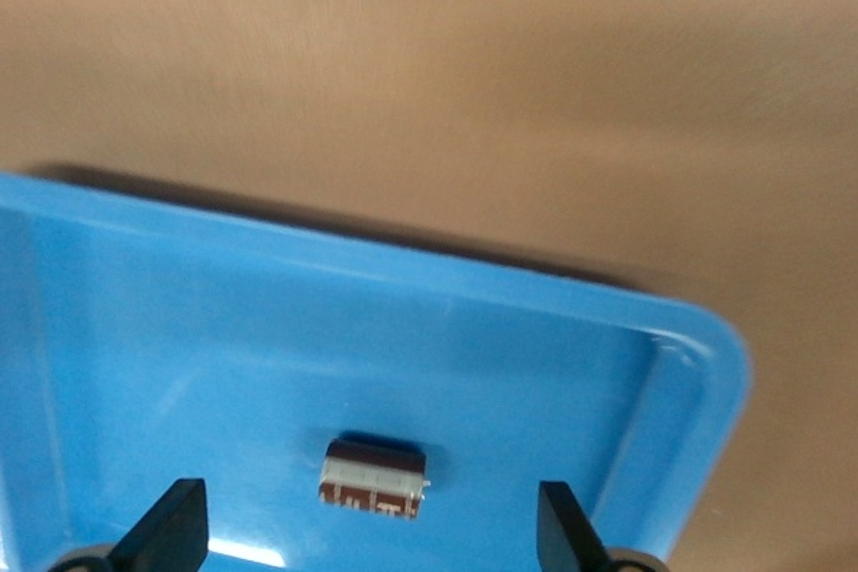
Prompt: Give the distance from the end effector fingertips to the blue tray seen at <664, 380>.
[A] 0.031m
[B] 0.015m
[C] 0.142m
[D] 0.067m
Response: [C]

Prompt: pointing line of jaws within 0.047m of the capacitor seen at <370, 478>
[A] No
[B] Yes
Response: [B]

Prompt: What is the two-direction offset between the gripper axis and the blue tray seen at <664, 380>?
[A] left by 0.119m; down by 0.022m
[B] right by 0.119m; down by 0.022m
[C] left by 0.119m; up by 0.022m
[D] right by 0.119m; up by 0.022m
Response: [D]

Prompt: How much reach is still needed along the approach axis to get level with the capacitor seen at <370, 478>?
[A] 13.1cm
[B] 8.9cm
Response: [B]

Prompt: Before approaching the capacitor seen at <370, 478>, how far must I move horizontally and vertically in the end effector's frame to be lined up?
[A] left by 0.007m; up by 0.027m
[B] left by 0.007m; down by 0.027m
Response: [B]

